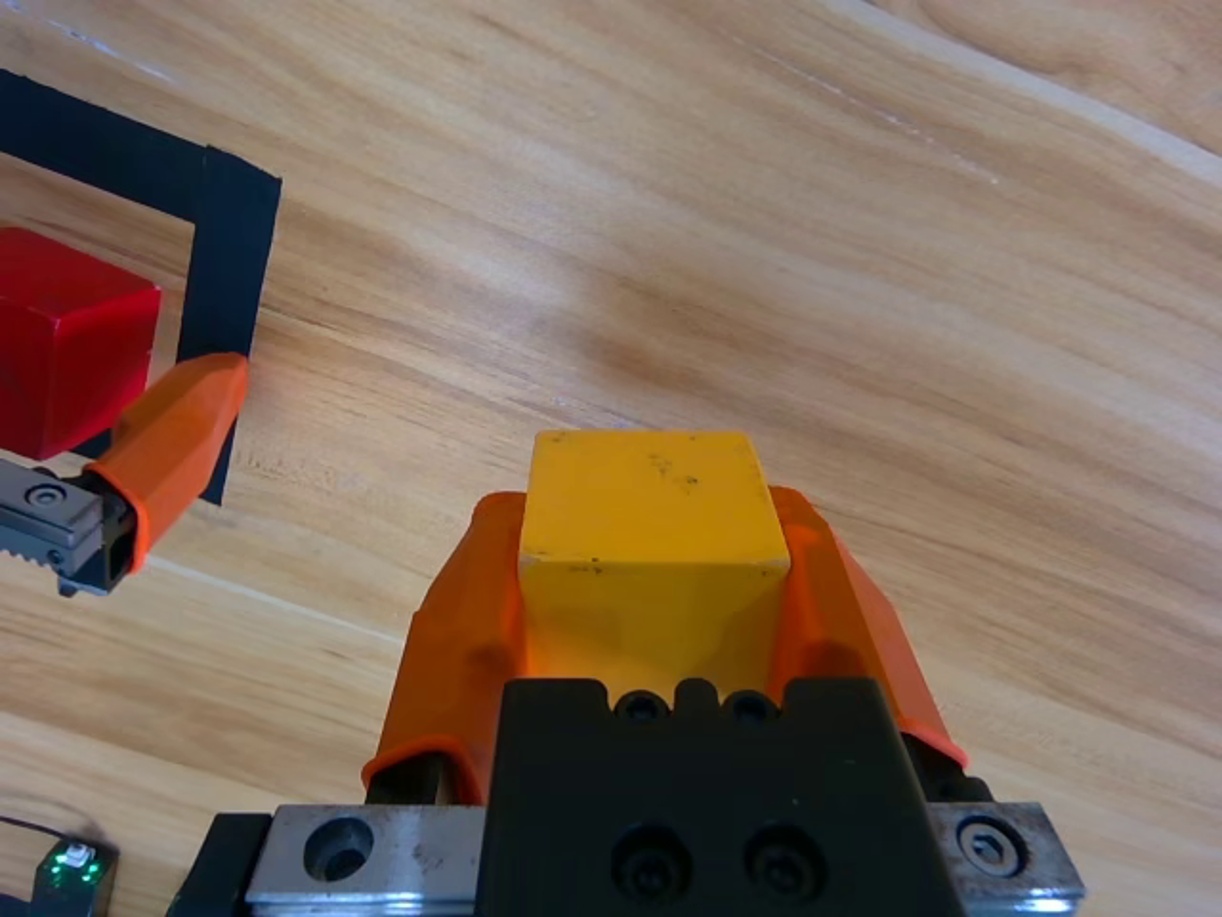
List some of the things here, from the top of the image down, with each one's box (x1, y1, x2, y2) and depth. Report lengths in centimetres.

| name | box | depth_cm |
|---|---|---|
| black tape | [0, 71, 281, 504] | 19.3 |
| red cube | [0, 227, 160, 460] | 17.4 |

